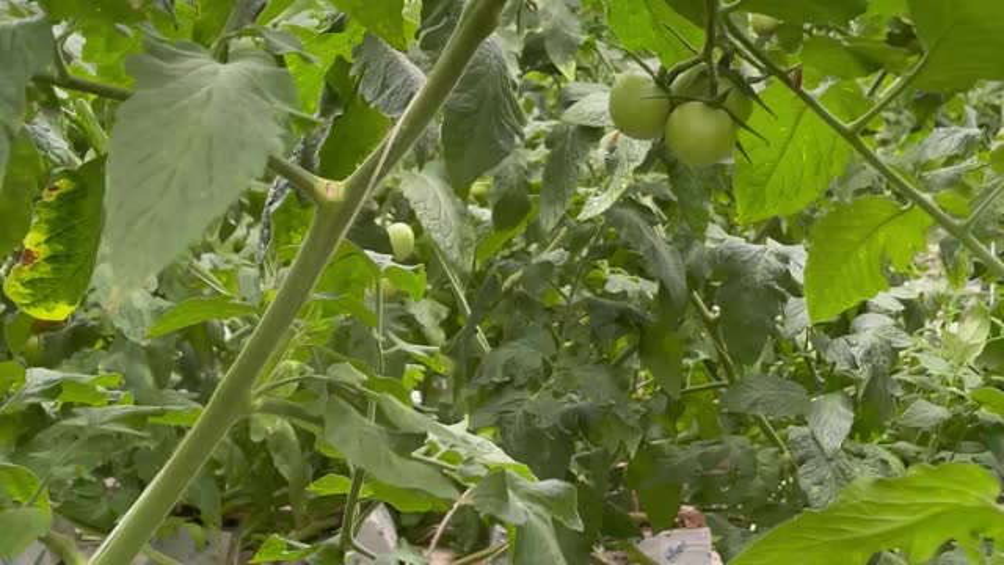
| approx. length of the green tomato at x=702, y=87 (cm) | 5 |
| estimated width of the small green tomato at x=700, y=134 (cm) | 5 |
| the plant stem at x=731, y=368 z-depth (cm) | 205 |
| distance camera to the branch at x=85, y=87 (cm) | 112 |
